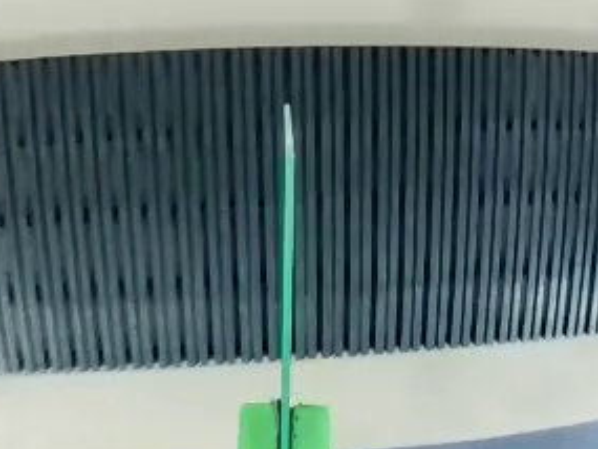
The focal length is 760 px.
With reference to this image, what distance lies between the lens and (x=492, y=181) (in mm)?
423

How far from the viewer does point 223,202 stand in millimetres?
403

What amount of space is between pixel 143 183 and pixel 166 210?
0.02 meters

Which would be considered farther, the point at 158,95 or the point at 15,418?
the point at 15,418

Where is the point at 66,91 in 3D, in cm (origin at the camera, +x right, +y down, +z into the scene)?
(-12.1, -7.0, 37.7)

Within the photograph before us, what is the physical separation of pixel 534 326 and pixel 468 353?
4.6 cm

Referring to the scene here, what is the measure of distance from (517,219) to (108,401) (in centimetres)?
27.1

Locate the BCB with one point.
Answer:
[288,257]

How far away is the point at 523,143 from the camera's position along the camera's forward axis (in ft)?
1.38

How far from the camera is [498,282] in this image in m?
0.44

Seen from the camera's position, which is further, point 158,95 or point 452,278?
point 452,278

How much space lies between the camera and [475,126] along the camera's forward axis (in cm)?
41.4

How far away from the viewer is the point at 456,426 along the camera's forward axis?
483 mm

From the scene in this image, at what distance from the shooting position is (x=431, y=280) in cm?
43.3

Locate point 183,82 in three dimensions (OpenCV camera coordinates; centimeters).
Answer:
(-6.0, -7.4, 38.5)

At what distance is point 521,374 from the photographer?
18.93 inches

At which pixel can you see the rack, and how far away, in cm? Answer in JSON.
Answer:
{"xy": [481, 212], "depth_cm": 42.7}

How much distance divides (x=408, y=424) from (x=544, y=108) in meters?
0.22

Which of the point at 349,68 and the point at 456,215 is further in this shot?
the point at 456,215
